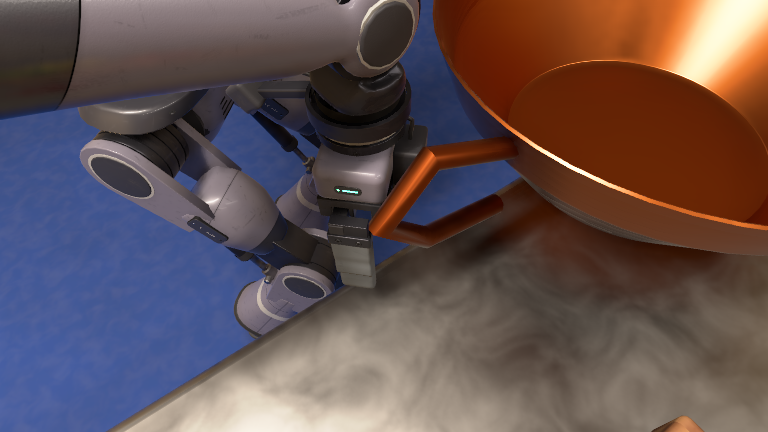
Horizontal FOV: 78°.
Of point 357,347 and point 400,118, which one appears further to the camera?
point 357,347

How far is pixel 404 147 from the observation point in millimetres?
328

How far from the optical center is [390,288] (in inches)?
17.11

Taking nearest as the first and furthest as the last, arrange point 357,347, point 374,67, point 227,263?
point 374,67 → point 357,347 → point 227,263

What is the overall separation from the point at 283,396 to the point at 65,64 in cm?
29.6

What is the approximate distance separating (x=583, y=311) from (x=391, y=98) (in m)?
0.266

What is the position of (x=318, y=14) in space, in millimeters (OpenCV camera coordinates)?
(-30, -92, 216)

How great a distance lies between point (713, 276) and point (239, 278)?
3.856ft

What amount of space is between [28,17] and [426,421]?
1.125ft

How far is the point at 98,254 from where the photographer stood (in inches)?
55.84

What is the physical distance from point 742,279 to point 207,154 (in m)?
0.713

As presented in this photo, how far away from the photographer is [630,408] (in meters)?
0.368

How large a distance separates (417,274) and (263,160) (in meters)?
1.286

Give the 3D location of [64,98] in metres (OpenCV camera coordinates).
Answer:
(-0.117, -0.043, 0.173)

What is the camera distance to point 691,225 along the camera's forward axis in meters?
0.299

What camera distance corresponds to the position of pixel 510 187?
0.502 metres

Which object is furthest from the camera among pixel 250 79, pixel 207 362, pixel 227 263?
pixel 227 263

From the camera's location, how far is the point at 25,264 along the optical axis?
1405 mm

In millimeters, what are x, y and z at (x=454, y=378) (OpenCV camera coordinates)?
(57, 132, 385)

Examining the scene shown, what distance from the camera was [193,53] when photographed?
0.189m

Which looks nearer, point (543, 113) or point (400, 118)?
point (400, 118)

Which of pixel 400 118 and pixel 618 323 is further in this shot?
pixel 618 323

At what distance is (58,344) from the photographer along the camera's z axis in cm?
125.6
